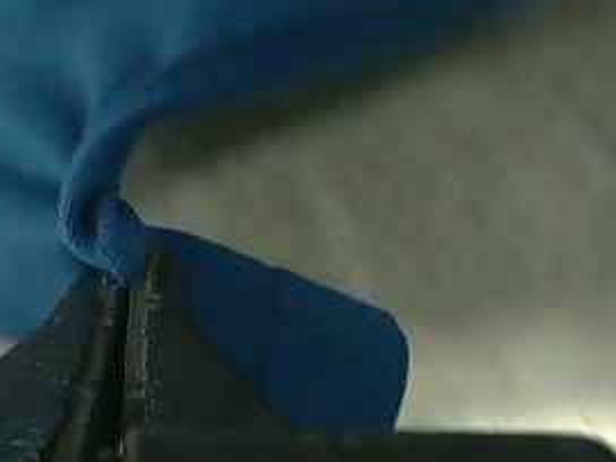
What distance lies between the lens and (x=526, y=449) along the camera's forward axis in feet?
0.117

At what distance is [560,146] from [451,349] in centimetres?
11.1

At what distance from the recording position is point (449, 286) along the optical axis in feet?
1.532

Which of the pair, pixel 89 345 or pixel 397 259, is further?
pixel 397 259

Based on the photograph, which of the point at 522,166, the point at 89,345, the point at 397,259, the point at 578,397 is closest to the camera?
the point at 89,345

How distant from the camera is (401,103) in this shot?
0.513 m

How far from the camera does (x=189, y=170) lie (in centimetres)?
64.2

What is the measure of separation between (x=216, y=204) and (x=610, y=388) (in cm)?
29.4

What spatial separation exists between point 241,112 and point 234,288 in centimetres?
46.3

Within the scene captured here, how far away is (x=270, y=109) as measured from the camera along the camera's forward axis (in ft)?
1.943

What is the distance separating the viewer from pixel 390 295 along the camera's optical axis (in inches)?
19.36

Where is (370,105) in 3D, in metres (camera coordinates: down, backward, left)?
(-0.074, -0.528, -0.035)

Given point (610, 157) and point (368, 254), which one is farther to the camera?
point (368, 254)

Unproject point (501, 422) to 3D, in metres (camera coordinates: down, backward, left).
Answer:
(0.086, -0.431, -0.086)

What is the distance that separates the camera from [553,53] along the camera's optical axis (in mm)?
451

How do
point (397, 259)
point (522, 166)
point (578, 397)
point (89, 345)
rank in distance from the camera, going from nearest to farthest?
point (89, 345), point (578, 397), point (522, 166), point (397, 259)

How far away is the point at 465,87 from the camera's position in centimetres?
48.4

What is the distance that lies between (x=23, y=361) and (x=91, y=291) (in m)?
0.026

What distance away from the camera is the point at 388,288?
1.620 ft

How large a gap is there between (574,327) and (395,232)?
11.5cm

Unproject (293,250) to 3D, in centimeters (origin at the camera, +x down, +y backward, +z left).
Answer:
(1.1, -54.9, 1.0)

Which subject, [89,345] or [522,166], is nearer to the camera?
[89,345]

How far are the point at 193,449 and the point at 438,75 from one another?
479 mm
